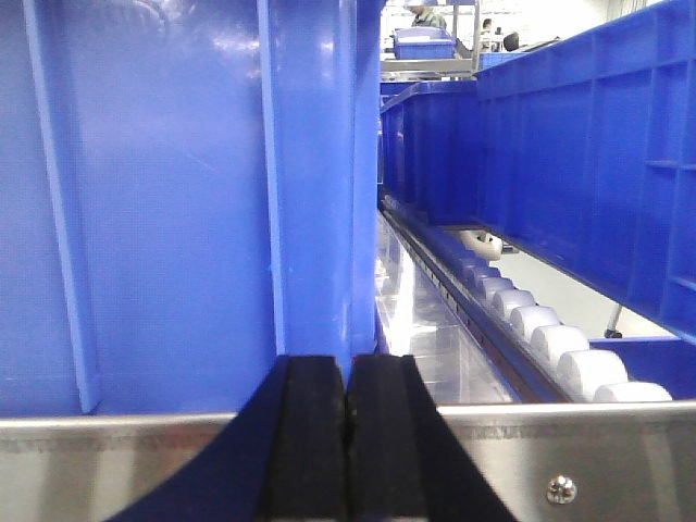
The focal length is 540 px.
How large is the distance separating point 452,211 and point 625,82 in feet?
1.010

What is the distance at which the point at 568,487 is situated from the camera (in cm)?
19.8

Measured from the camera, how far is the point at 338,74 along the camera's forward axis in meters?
0.183

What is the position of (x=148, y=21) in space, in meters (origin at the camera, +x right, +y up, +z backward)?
(-0.061, 0.071, -0.178)

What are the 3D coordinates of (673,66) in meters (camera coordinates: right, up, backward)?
(0.164, 0.083, -0.264)

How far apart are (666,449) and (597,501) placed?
0.035 metres

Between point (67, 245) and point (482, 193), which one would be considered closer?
point (67, 245)

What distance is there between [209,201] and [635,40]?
0.251 m

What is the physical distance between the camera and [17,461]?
19.7 cm

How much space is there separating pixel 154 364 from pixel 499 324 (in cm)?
27.1

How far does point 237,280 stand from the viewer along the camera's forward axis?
20.3 cm

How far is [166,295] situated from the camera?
0.652 feet

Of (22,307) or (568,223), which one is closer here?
(22,307)

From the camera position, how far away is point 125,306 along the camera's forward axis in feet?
0.663

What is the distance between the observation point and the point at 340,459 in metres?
0.078

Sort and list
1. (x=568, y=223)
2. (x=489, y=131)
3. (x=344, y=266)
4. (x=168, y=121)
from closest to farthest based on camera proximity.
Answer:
1. (x=168, y=121)
2. (x=344, y=266)
3. (x=568, y=223)
4. (x=489, y=131)

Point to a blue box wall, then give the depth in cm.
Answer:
[164, 196], 18.7 cm

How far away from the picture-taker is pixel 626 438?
19.8 centimetres
